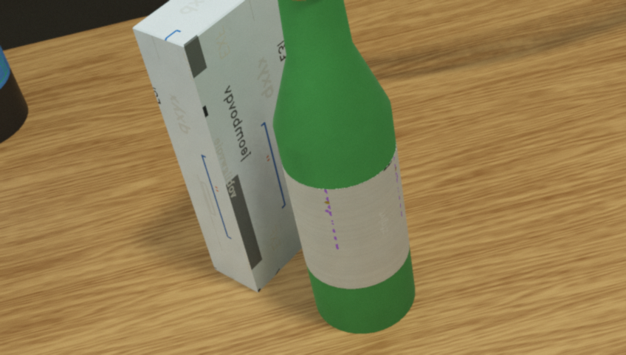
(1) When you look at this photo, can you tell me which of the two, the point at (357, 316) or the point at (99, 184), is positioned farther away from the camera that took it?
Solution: the point at (99, 184)
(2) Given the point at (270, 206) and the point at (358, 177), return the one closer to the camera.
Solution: the point at (358, 177)
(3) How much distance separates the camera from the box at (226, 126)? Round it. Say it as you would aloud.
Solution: twenty inches
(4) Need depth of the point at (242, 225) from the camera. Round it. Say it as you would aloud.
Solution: twenty-one inches
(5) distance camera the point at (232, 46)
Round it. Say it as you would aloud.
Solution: nineteen inches
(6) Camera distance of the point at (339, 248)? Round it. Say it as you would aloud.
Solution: nineteen inches
